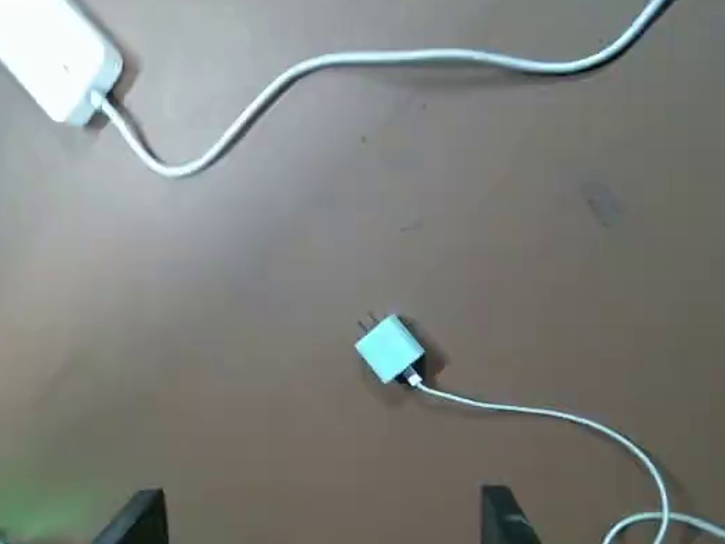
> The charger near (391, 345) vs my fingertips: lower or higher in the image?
higher
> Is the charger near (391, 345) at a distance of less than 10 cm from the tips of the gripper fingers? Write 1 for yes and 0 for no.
0
